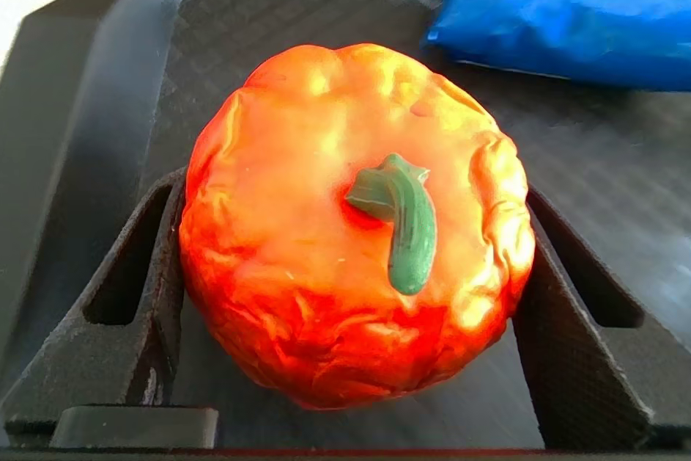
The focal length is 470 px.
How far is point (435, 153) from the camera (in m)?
0.088
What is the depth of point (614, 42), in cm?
16.1
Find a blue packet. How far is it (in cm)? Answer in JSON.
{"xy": [596, 10], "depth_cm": 15.7}
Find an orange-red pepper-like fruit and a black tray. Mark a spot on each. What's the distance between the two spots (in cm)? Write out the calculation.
Orange-red pepper-like fruit: pixel (346, 340), depth ≈ 7.8 cm
Black tray: pixel (134, 52), depth ≈ 16.8 cm
Gap in the image plane ≈ 10.2 cm
Depth gap = 16.8 - 7.8 = 9.0 cm
Straight-line distance = √(gap in the image plane² + depth gap²) = √(10.2² + 9.0²) = 13.6 cm
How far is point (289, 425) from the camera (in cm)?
13.2
